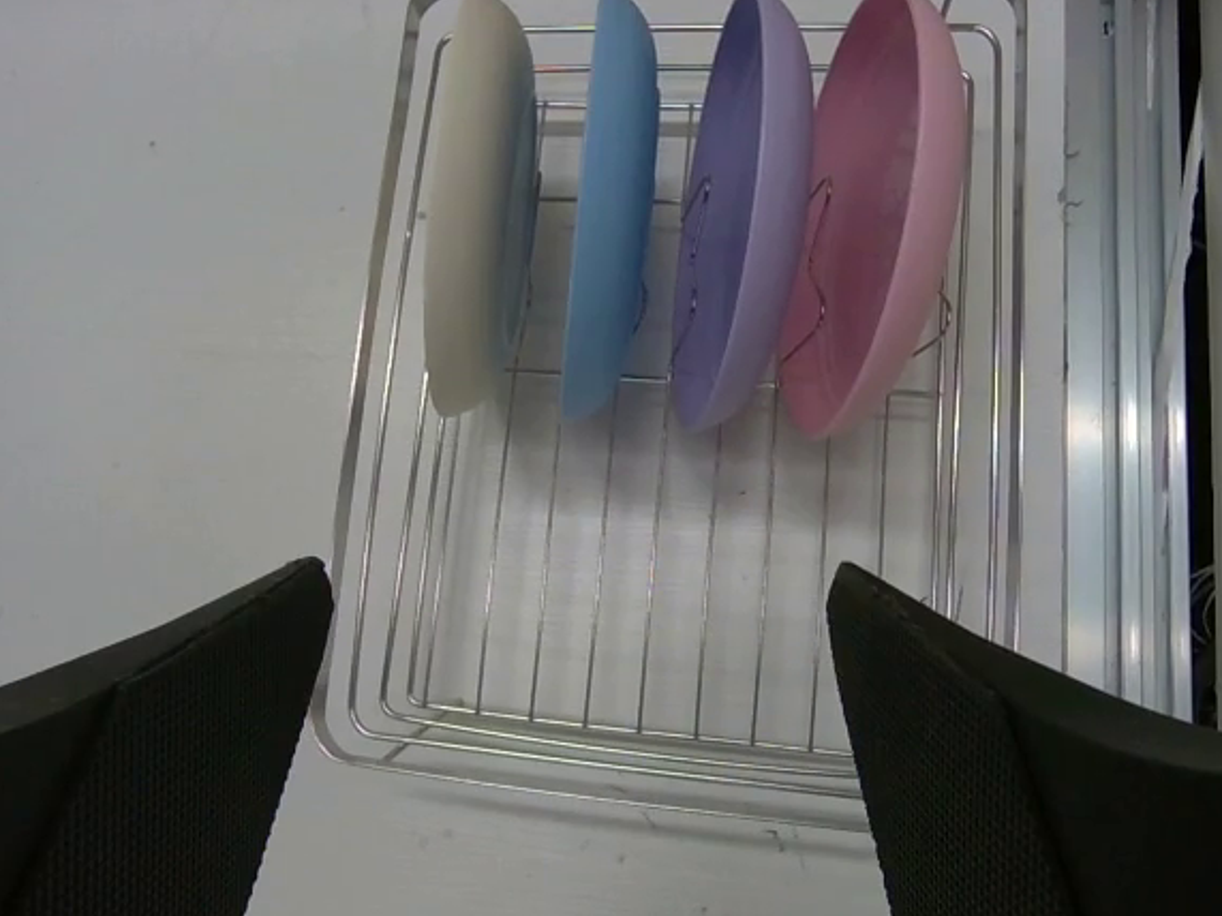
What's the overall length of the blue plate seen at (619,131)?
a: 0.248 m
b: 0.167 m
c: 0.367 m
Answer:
b
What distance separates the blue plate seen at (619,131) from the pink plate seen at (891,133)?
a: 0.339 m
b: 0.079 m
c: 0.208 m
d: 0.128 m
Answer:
d
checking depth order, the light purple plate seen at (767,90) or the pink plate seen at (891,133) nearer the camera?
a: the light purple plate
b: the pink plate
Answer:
a
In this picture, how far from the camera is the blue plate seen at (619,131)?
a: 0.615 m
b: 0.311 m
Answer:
b
